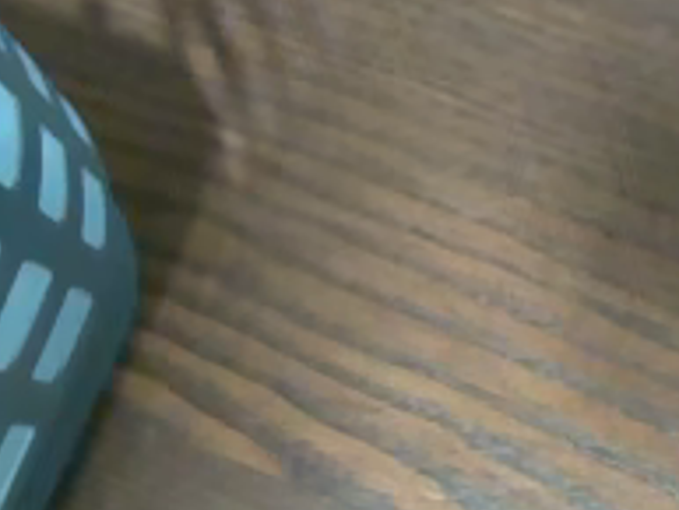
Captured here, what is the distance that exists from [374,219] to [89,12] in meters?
0.108

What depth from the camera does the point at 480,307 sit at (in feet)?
0.953

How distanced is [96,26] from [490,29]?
0.374ft

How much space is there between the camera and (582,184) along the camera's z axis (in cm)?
29.2

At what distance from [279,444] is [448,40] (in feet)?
0.384

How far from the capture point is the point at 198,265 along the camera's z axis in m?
0.314

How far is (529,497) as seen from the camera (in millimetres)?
275

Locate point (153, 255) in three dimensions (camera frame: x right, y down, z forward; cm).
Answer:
(-4.8, 0.0, 31.8)

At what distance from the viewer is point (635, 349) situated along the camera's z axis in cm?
27.7

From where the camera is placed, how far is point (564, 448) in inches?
10.86

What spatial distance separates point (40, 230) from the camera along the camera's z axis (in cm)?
23.7

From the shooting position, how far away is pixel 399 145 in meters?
0.308

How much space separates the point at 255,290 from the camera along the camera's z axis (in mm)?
308

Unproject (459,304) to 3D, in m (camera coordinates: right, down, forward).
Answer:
(0.031, 0.013, 0.292)

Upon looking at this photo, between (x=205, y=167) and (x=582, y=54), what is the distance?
106mm

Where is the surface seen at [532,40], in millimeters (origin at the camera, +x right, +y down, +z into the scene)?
(53, -58, 306)

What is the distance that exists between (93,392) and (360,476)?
2.76 inches
